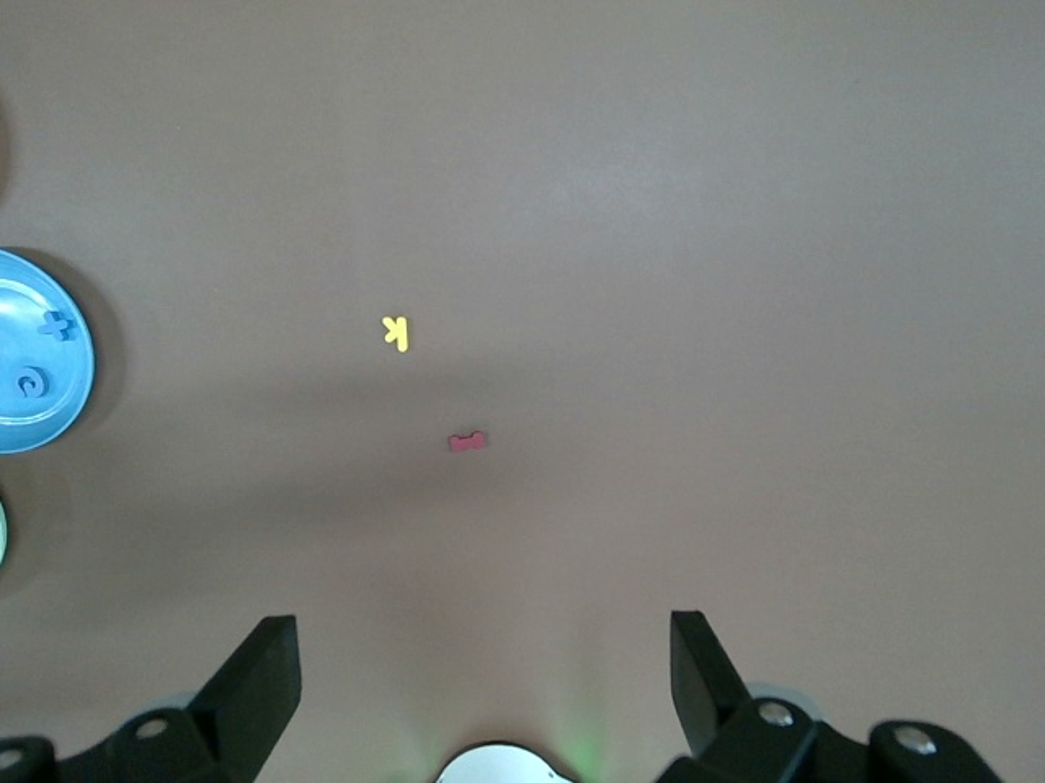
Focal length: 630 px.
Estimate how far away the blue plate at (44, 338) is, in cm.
60.4
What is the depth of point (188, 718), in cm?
10.6
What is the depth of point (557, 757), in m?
0.719
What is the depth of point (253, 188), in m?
0.590
